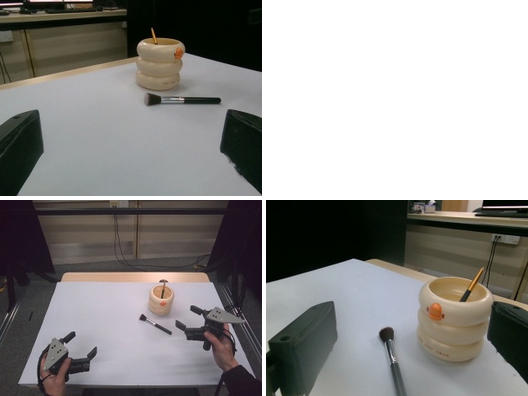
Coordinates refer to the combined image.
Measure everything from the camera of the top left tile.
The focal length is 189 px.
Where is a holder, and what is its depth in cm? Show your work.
Pixel: (160, 65)
Endpoints: (136, 64), (182, 64)
Apparent size = 182 - 136 = 46 px
True size ≈ 9.7 cm
Distance = focal length · true size / apparent size = 189 · 9.7 / 46 = 39.9 cm
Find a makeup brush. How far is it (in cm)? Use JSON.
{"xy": [181, 99], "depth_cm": 36.6}
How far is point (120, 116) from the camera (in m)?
0.332
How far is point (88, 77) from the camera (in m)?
0.494
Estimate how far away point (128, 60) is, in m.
0.691
